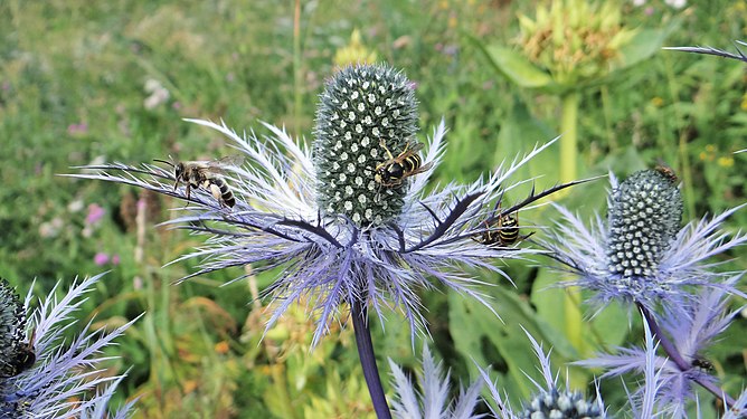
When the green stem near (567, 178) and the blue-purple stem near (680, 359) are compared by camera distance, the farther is the green stem.
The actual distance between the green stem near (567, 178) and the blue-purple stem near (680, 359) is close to 16.6 centimeters.
